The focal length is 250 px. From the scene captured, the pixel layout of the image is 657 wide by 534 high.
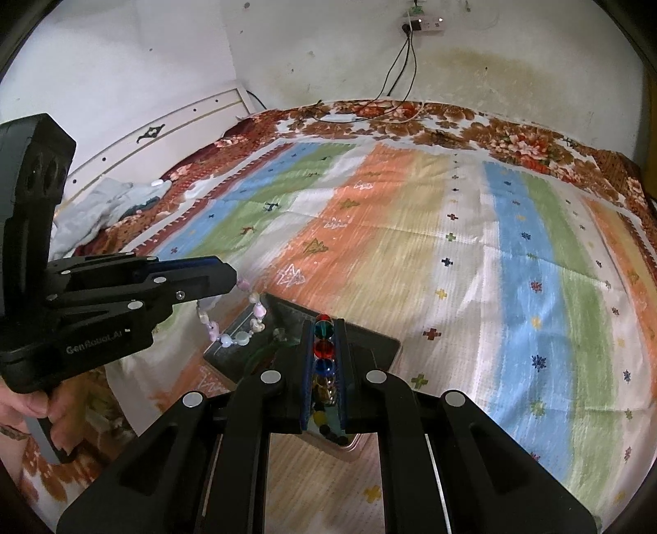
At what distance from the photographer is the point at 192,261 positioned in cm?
13.9

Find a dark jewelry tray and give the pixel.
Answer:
(369, 341)

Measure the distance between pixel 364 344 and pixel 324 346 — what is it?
0.265 feet

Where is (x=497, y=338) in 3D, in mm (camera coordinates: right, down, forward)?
(185, 76, 222)

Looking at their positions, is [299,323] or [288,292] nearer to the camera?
[299,323]

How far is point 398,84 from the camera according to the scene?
31.97 inches

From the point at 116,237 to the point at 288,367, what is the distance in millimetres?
667

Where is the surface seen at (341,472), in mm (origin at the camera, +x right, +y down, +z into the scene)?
(11, 164, 155)

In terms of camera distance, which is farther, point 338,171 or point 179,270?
point 338,171

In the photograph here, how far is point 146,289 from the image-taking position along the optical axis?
0.090m

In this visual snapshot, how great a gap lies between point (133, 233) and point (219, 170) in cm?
34.0

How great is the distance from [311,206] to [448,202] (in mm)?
258

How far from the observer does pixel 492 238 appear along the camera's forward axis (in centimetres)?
33.4

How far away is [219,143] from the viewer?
0.902 meters

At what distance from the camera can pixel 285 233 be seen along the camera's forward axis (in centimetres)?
40.9

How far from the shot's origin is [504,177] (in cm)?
48.8

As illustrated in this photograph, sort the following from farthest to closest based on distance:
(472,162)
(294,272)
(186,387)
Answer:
(472,162) > (294,272) > (186,387)

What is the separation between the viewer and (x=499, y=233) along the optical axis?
33.8 centimetres
